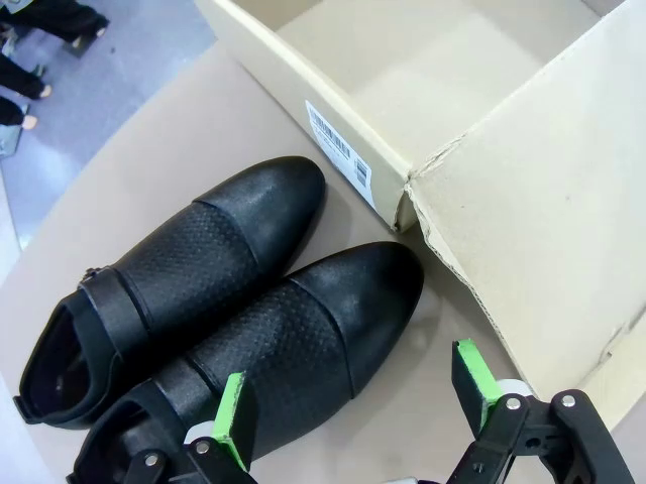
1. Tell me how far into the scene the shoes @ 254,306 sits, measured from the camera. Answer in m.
approximately 0.213 m
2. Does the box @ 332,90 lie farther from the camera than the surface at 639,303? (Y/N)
N
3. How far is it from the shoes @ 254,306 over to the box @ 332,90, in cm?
approximately 13.0 cm
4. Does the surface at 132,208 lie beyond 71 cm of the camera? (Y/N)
N
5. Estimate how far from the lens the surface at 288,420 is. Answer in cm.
approximately 19.8 cm
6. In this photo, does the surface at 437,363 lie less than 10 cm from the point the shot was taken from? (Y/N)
N
